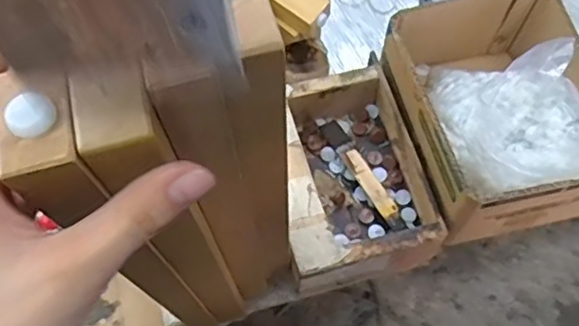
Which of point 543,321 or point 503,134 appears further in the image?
point 543,321

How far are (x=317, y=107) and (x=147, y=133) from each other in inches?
21.52

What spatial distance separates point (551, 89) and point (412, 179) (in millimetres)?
181

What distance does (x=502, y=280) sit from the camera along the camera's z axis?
153.5cm

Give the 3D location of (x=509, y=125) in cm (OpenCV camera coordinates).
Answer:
(24.2, -4.1, 67.7)

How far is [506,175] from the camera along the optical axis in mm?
635

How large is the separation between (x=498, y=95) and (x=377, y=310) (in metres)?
0.892

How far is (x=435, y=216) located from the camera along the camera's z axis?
0.641 metres

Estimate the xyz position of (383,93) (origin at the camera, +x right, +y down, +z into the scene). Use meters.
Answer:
(0.108, -0.080, 0.712)

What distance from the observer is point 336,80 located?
709 millimetres

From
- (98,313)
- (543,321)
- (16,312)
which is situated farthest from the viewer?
(543,321)

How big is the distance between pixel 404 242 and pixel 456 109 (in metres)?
0.164

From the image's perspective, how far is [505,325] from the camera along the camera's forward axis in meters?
1.452

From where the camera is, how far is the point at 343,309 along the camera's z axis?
146.0cm

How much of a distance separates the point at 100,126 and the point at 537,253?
151.6 centimetres

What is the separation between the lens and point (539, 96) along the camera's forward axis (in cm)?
69.1

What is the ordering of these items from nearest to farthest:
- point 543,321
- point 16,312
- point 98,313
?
point 16,312, point 98,313, point 543,321

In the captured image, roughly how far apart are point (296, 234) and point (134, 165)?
40.1cm

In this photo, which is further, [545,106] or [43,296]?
[545,106]

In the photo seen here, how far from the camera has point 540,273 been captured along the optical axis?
153.0 cm

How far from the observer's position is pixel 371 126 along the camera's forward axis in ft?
2.472

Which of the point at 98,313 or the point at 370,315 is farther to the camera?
the point at 370,315

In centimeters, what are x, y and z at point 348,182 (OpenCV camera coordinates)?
(6.7, 2.2, 70.9)
